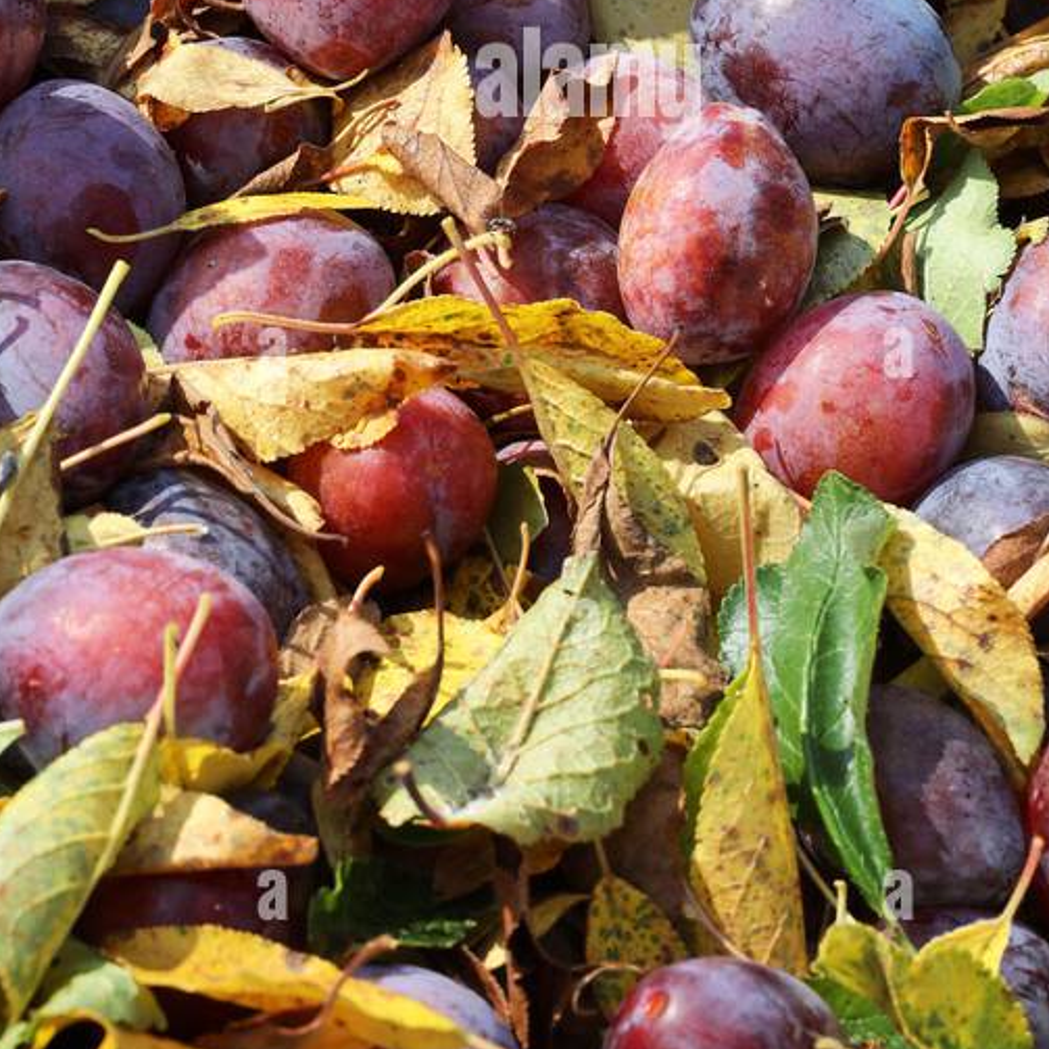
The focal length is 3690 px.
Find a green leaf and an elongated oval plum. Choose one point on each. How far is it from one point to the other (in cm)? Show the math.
Green leaf: pixel (835, 672), depth: about 54.5 cm
Elongated oval plum: pixel (122, 649), depth: about 50.6 cm
Offset in the image plane: about 10.1 cm
Depth offset = 54.5 - 50.6 = 3.9 cm
Total distance = sqrt(offset in the image plane^2 + depth offset^2) = sqrt(10.1^2 + 3.9^2) = 10.8 cm
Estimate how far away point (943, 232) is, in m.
0.606
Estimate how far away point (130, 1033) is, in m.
0.480
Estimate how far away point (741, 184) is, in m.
0.575
